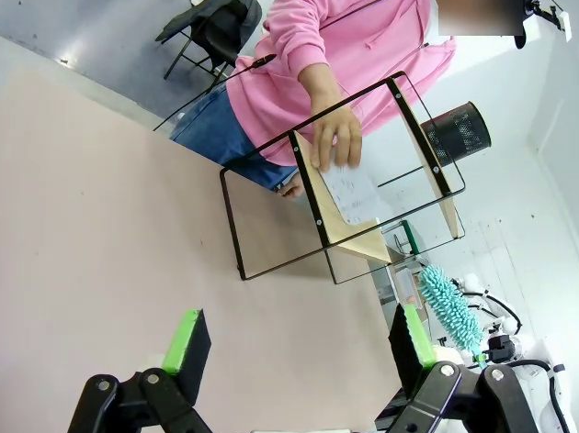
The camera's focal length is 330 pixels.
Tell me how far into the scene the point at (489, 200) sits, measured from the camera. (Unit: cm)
approx. 357.1 cm
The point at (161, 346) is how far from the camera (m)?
approx. 0.322 m
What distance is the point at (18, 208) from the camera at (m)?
approx. 0.241 m
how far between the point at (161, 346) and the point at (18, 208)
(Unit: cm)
approx. 20.7 cm
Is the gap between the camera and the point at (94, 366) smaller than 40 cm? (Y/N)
Y
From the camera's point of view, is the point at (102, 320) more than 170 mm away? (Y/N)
Y
